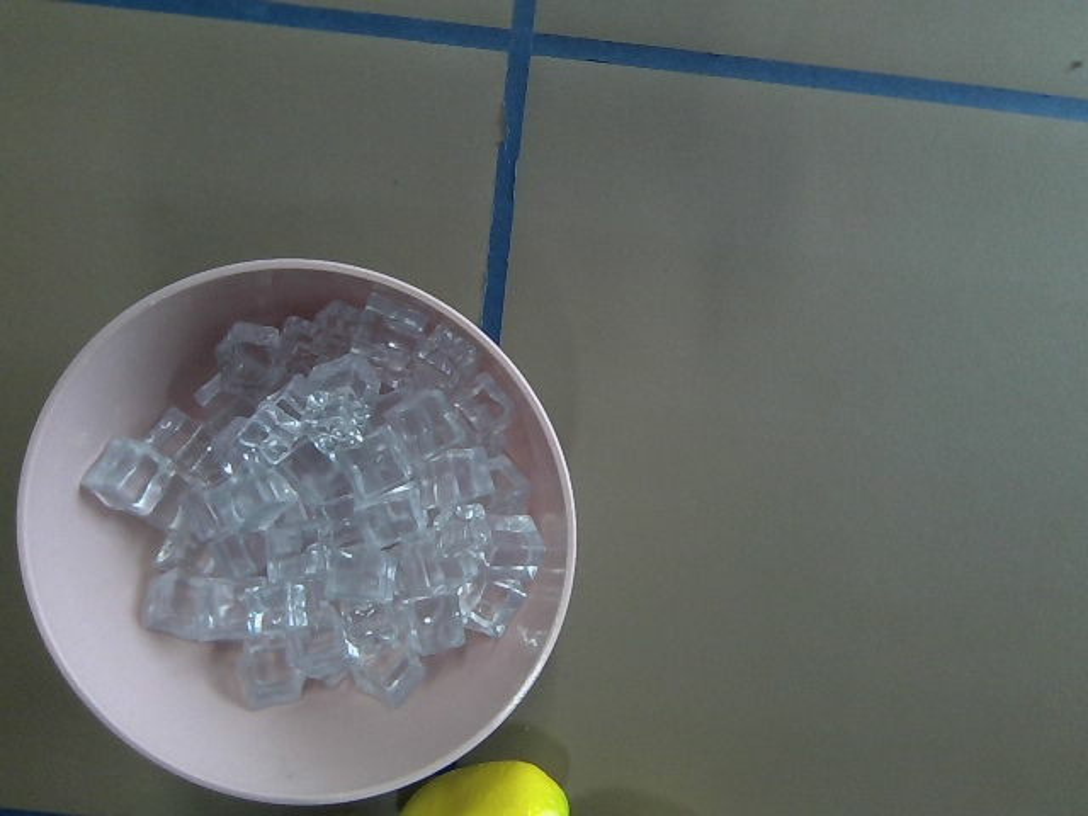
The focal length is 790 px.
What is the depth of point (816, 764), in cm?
39.5
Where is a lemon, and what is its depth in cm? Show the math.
Pixel: (512, 786)
Edges: (420, 787), (560, 787)
Size in the image = 560 - 420 = 140 px
Actual size ~ 6.6 cm
Depth = focal length * actual size / size in the image = 790 * 6.6 / 140 = 37.2 cm
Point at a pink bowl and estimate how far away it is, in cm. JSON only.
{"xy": [334, 747], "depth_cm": 32.1}
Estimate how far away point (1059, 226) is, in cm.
37.5
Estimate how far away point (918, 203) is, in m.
0.37
